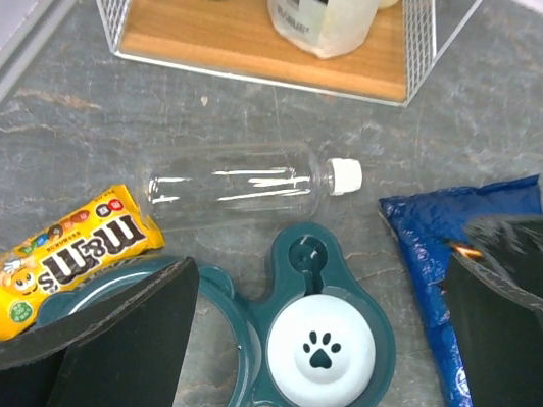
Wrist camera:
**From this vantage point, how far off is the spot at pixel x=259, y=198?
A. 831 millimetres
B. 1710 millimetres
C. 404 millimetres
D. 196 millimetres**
C.

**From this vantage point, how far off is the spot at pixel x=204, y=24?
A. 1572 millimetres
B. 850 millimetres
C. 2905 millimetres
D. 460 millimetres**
D.

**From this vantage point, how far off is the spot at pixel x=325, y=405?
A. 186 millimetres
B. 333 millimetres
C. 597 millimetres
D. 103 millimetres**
B.

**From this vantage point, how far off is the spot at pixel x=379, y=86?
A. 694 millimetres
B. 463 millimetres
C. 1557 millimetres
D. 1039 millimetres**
B.

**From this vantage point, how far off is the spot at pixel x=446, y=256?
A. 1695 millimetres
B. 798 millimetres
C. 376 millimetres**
C.

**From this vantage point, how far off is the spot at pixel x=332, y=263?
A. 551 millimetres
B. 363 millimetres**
B.

